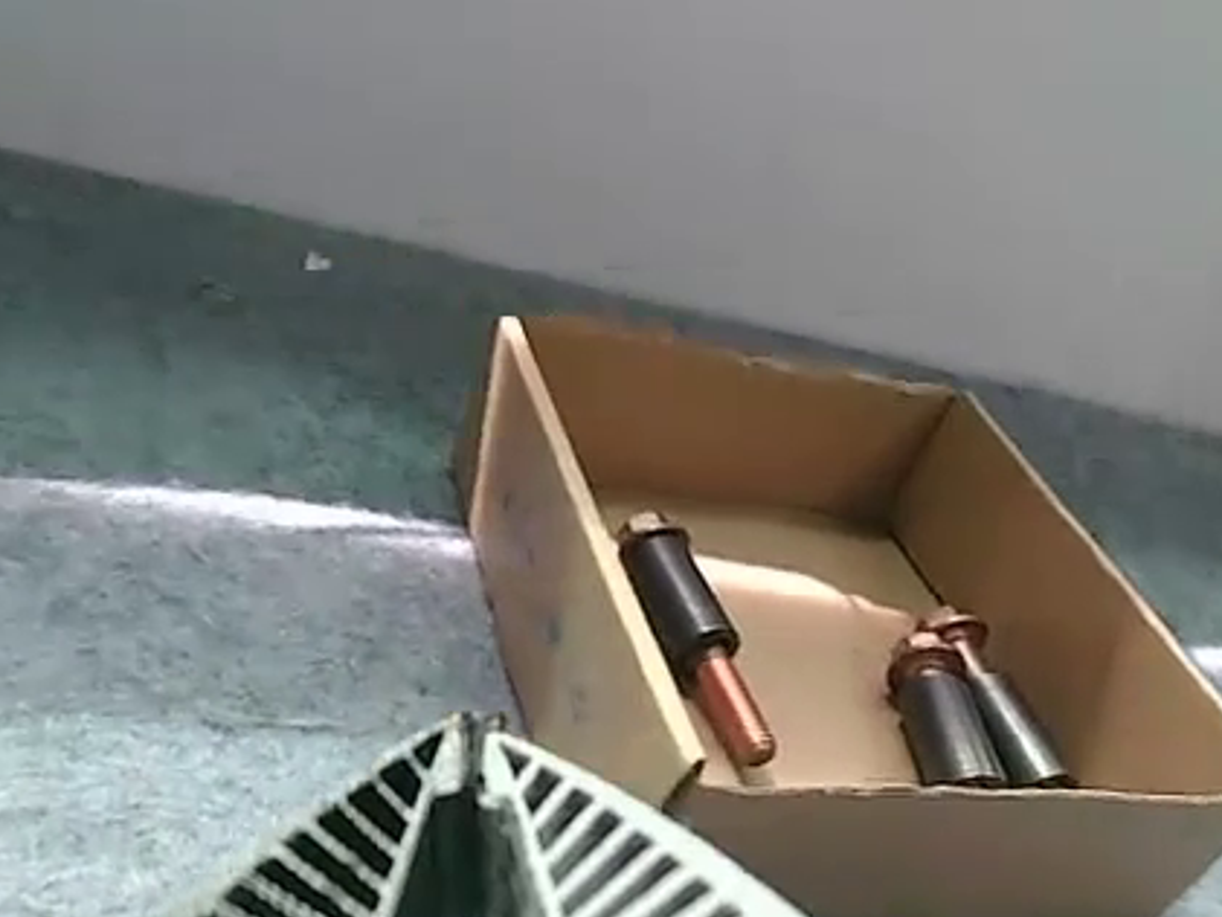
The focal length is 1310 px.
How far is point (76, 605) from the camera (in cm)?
28.0
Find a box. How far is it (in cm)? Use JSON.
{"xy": [936, 854], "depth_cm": 26.5}
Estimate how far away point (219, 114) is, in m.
0.427
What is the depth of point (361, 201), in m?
0.453
